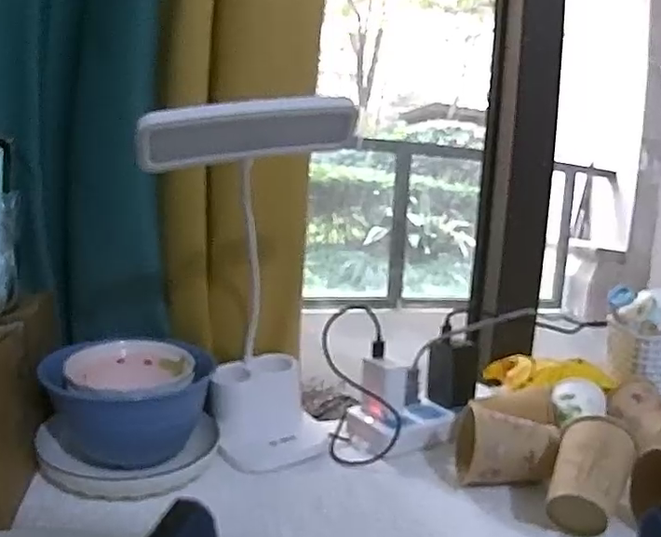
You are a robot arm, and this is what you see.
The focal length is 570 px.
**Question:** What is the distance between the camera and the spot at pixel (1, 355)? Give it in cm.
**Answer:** Approx. 38.2 centimeters

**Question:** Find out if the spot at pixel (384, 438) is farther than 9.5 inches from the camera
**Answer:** Yes

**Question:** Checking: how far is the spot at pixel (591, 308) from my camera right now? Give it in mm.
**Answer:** Approx. 2229 millimeters

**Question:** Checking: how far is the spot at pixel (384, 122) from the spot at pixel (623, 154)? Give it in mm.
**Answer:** Approx. 1039 millimeters

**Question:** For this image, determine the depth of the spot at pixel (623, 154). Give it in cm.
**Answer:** Approx. 220.6 centimeters

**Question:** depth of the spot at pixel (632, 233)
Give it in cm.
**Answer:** Approx. 218.7 centimeters

